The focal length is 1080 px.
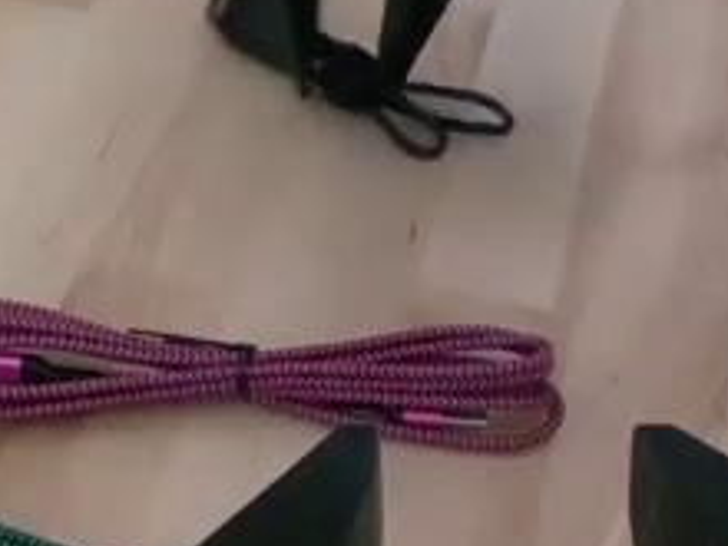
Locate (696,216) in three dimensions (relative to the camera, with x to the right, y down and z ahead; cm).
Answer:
(10.5, -1.8, 33.2)

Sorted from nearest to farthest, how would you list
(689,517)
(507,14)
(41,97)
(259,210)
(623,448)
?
(689,517) < (623,448) < (259,210) < (41,97) < (507,14)

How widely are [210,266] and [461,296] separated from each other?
0.07m

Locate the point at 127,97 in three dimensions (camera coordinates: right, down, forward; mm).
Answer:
(-77, -57, 357)

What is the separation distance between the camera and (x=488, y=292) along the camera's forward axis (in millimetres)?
311

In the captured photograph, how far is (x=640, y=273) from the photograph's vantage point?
31.7cm

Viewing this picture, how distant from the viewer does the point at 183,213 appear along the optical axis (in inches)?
12.86

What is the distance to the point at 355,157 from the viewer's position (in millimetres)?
343

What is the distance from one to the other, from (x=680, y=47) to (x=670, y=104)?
3.1 centimetres

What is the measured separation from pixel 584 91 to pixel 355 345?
0.458 ft

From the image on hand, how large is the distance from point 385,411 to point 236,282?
0.06m

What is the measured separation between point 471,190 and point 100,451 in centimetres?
13.7

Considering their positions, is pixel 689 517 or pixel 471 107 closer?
pixel 689 517

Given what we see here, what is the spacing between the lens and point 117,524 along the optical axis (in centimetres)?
26.4

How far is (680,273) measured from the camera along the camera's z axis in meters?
0.32

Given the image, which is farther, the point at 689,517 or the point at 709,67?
the point at 709,67

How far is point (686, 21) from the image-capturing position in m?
0.39

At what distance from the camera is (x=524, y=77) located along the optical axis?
1.212 feet

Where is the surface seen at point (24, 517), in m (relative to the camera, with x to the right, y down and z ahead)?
(-0.082, 0.060, 0.264)

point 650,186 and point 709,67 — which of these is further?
point 709,67

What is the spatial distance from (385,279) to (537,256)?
0.05 m

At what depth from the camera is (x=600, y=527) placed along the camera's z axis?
266 mm

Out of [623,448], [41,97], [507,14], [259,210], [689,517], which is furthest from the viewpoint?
[507,14]
